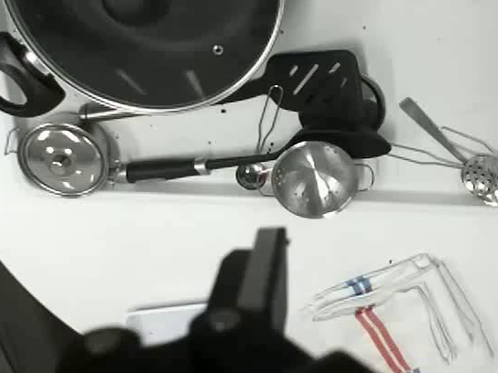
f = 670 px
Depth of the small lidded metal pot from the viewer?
75 centimeters

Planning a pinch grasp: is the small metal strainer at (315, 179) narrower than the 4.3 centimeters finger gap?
no

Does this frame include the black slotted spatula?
yes

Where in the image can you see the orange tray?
not found

